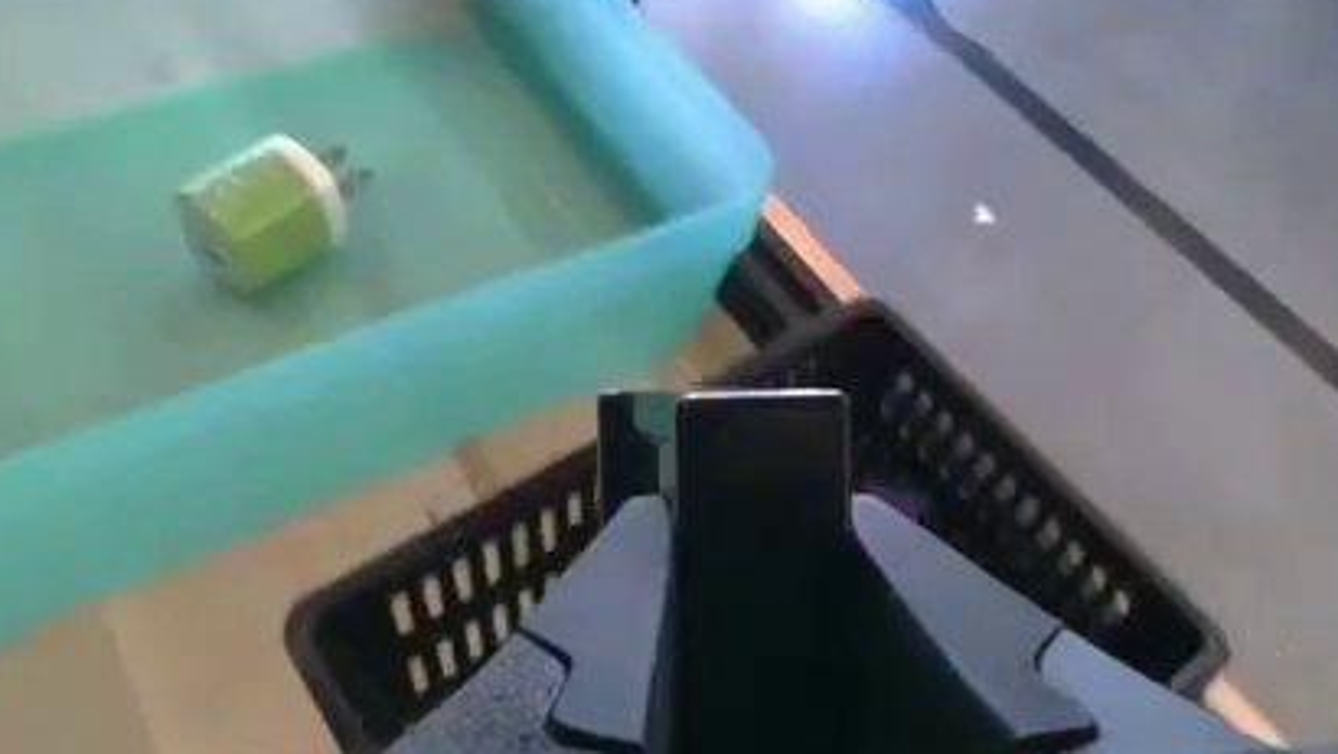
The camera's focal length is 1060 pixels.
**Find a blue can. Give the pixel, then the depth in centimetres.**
I can't tell, because I don't see any blue can.

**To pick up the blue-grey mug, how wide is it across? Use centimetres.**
No blue-grey mug in view, so I can't say.

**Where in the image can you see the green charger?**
(269, 210)

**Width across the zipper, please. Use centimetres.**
I can't tell, because I don't see any zipper.

